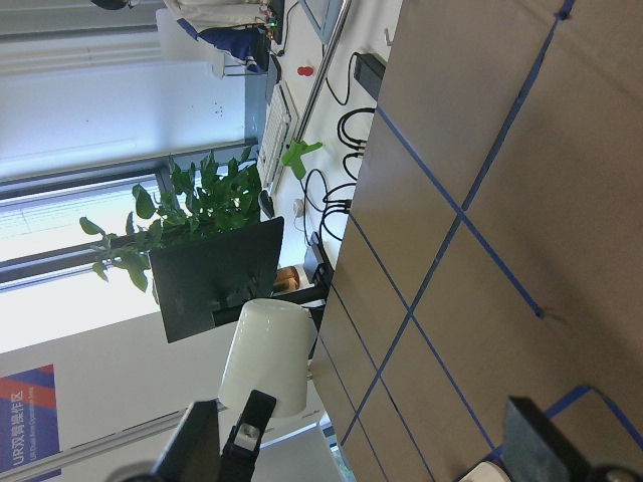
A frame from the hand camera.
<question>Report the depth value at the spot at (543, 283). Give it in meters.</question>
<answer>0.495m.</answer>
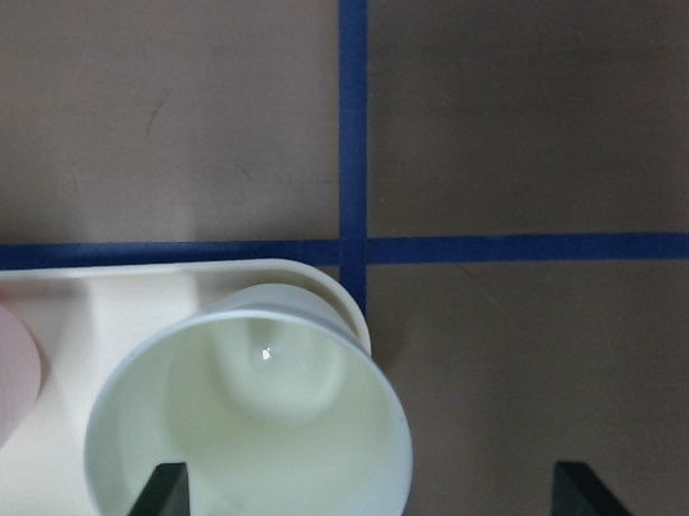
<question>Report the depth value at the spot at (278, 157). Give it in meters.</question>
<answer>0.212m.</answer>
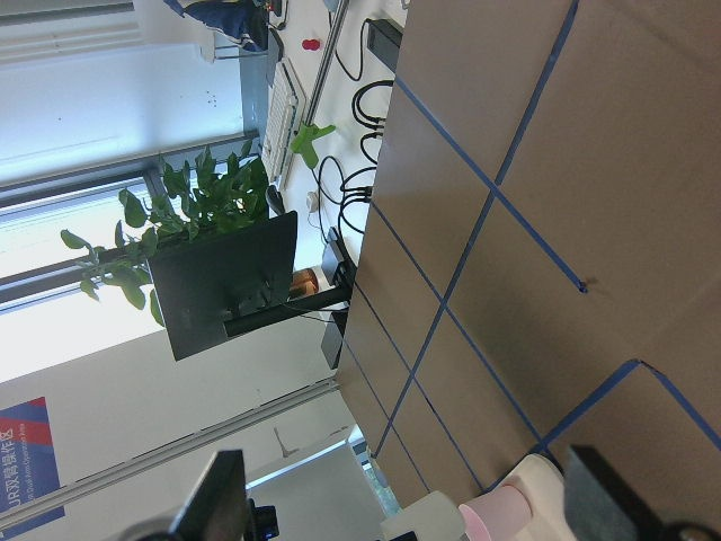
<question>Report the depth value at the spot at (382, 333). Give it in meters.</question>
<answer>1.064m.</answer>
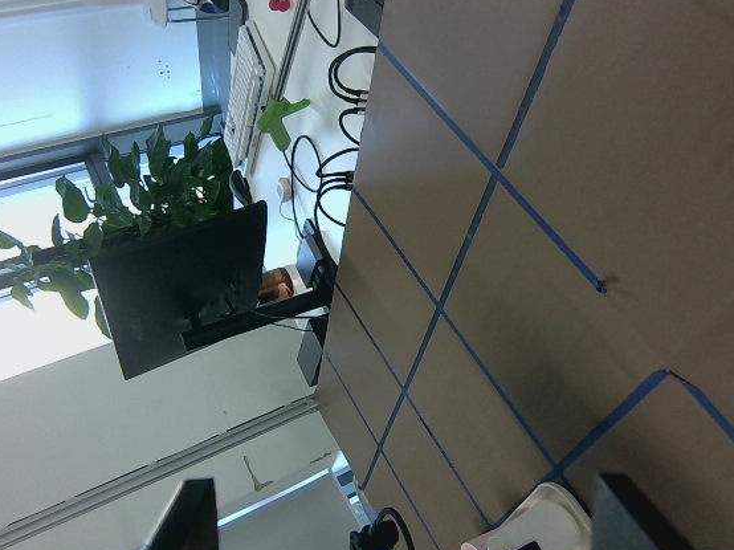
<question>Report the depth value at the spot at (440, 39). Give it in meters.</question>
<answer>0.633m.</answer>
